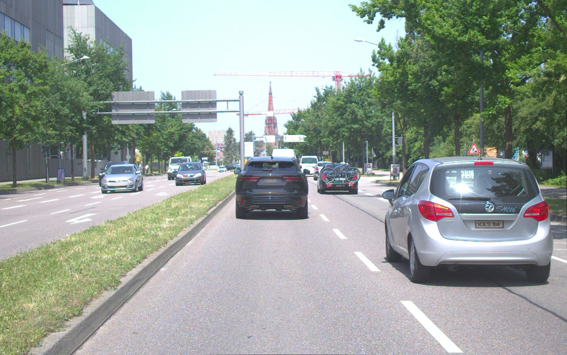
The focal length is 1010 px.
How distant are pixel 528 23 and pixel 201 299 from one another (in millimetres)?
26902

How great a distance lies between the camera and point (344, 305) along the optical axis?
10.8 meters

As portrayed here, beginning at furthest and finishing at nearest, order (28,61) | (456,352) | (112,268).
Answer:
(28,61), (112,268), (456,352)

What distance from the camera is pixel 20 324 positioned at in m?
8.06

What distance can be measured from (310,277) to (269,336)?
4.55m

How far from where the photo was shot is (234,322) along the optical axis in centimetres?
969

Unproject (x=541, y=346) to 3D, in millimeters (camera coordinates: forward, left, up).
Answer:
(8475, -2176, -1436)

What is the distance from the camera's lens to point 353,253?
1693 cm

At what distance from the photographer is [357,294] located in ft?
38.7

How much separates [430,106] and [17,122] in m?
27.2

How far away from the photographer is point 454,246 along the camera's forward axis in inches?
457

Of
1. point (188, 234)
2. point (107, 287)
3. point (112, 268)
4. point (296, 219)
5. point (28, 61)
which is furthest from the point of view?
point (28, 61)

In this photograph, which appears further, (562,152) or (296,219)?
(562,152)

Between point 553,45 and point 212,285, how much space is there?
21433 mm

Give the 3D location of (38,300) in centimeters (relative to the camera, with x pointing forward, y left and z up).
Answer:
(924, 222, -115)

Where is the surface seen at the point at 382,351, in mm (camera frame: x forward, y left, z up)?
(8210, -817, -1430)

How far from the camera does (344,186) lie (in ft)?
147

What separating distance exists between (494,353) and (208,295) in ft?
13.7

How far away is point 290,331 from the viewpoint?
917cm

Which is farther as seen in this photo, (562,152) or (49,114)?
(49,114)

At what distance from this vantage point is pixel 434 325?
9.58 m

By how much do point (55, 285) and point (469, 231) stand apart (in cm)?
468

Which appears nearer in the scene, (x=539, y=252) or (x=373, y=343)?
(x=373, y=343)
